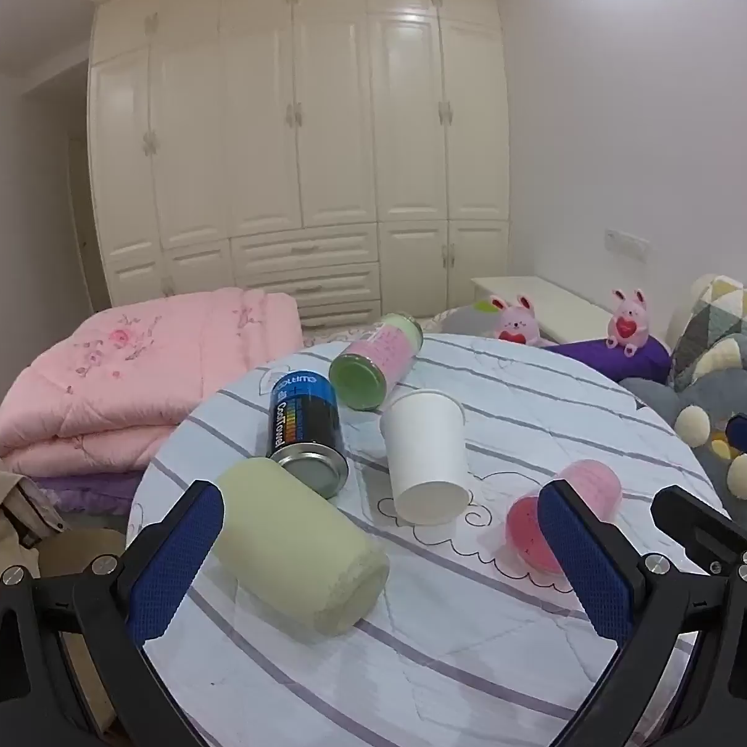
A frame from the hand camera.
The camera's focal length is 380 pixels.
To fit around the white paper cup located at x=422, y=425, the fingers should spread 5.8 centimeters.
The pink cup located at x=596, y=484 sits 21.5 centimeters from the camera.
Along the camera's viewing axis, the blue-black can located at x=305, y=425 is 28.4 centimeters out.
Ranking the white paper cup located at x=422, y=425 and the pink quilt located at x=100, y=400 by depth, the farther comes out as the pink quilt.
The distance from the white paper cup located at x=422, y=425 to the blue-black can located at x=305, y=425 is 8.8 centimeters.
